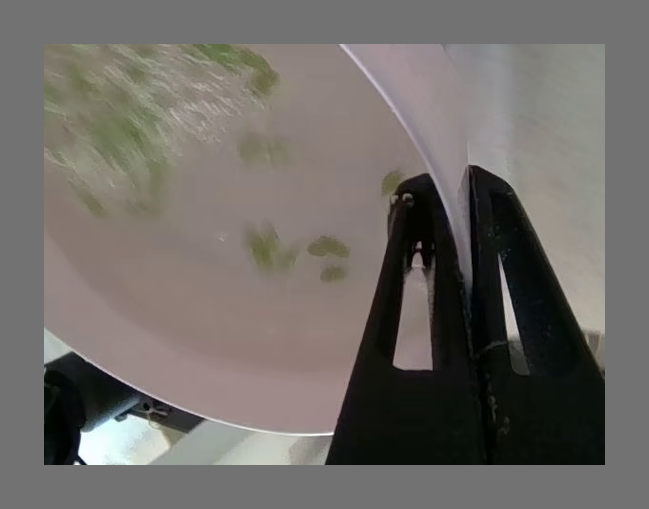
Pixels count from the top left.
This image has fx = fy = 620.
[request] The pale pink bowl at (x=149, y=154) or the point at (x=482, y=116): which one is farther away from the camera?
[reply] The point at (x=482, y=116)
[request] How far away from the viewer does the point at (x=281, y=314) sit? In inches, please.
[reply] Roughly 8.3 in
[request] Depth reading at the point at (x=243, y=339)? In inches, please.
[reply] Roughly 8.4 in
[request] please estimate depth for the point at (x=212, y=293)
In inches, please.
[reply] Roughly 8.6 in
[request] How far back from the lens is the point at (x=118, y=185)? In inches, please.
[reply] Roughly 8.3 in
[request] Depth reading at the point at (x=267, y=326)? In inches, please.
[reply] Roughly 8.3 in
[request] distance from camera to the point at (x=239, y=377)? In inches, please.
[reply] Roughly 8.2 in
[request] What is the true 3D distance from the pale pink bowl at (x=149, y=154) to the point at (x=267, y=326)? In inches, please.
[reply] Roughly 2.7 in
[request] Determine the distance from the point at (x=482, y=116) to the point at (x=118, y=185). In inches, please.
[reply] Roughly 9.0 in
